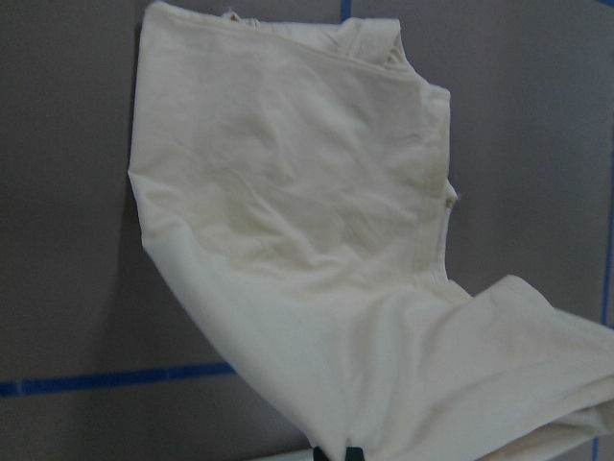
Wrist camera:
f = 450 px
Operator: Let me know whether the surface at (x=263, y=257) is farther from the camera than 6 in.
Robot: yep
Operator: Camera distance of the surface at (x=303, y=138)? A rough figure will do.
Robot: roughly 36 cm
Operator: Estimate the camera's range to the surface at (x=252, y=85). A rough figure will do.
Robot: roughly 34 cm
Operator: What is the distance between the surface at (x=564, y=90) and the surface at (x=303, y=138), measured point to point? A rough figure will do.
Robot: roughly 32 cm
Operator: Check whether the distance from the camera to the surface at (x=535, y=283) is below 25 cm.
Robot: nope
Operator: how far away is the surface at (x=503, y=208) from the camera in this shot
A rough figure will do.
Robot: roughly 46 cm
